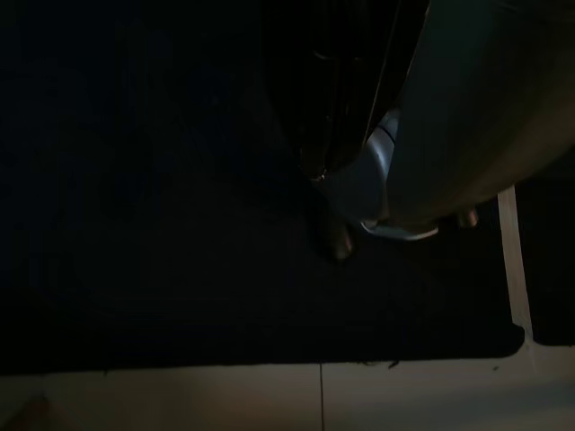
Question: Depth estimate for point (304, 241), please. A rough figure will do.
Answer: 59 cm or so.

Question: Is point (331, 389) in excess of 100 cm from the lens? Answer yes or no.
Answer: no

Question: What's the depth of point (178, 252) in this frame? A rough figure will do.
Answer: About 57 cm from the camera.

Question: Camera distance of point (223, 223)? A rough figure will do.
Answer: That's 58 cm.

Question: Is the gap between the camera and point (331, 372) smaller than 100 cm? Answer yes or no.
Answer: yes

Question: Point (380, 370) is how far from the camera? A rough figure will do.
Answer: The depth is 57 cm.

